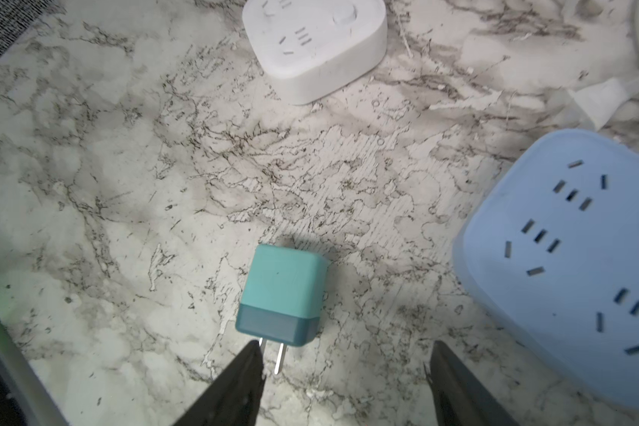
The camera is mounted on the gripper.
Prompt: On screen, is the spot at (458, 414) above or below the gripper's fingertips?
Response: below

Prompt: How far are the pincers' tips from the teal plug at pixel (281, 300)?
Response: 2.1 inches

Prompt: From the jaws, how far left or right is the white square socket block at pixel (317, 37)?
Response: 1.0 inches left

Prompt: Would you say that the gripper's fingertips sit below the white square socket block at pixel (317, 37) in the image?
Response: yes

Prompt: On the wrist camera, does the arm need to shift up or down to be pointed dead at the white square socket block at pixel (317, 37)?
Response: up

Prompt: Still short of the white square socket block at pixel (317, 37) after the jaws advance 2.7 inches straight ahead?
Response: yes

